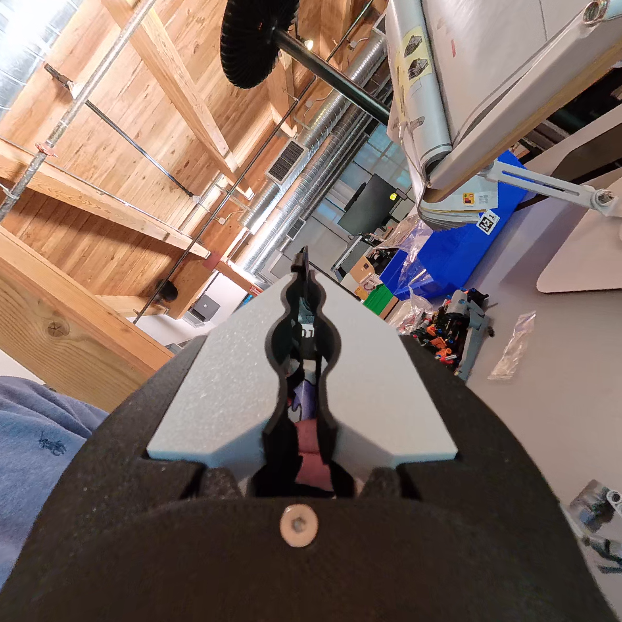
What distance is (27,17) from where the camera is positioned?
112.1cm

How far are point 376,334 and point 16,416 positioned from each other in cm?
37.4

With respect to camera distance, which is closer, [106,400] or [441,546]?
[441,546]

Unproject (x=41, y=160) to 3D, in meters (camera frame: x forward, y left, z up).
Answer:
(1.775, 1.538, 0.865)

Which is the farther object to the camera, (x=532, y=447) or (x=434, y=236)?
(x=434, y=236)

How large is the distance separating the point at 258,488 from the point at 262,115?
5456mm

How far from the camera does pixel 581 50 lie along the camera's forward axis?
0.589ft

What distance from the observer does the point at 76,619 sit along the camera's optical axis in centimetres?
4.1

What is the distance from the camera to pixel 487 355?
0.38m

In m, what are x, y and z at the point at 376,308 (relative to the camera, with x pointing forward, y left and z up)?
(2.084, -0.430, 0.020)

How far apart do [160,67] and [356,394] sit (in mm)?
3211

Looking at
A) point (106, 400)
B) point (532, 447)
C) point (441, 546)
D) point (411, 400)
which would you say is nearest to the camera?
point (441, 546)

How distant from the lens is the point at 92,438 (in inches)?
2.62

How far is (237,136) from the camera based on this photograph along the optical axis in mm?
4488

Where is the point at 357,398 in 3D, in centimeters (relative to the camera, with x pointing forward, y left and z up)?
(7.6, -1.1, -2.0)

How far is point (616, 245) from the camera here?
30.8cm

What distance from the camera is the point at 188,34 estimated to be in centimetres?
272.7

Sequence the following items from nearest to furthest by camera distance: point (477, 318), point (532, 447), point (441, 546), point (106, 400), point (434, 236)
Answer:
point (441, 546)
point (532, 447)
point (477, 318)
point (434, 236)
point (106, 400)

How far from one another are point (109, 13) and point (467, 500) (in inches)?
125.60

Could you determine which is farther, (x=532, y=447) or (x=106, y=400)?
(x=106, y=400)

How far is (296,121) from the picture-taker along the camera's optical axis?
4907mm

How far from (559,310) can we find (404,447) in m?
0.35

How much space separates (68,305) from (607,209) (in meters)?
0.99
